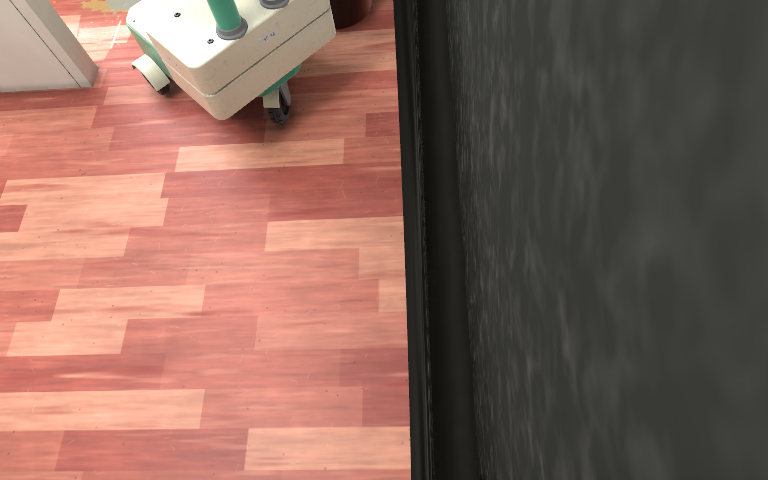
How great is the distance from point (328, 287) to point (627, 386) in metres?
1.239

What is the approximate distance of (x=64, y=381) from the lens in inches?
56.36

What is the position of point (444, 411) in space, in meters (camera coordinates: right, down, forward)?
(0.144, 0.408, 1.318)

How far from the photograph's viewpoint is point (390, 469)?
1269mm

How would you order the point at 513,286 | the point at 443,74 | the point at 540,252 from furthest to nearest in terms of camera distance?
the point at 443,74 → the point at 513,286 → the point at 540,252

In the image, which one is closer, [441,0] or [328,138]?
[328,138]

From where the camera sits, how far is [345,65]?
1.853 meters

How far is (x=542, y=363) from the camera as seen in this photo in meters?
0.495

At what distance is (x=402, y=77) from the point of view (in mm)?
25

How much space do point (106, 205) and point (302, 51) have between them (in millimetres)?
753

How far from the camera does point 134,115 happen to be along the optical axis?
6.006ft

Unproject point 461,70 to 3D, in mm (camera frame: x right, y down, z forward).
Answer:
(185, -405, 1325)

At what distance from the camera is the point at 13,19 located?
1.651 m

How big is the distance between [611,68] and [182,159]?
1632mm

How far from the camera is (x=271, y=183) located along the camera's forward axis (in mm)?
1660

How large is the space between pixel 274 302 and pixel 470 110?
730 mm

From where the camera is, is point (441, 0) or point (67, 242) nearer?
point (67, 242)

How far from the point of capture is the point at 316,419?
133.4 centimetres

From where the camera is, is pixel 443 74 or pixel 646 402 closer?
pixel 646 402

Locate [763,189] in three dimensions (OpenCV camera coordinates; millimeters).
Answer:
(111, -15, 163)

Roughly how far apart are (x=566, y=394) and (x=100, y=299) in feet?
4.755

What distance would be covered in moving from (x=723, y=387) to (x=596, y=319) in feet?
0.463

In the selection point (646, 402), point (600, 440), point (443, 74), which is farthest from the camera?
point (443, 74)
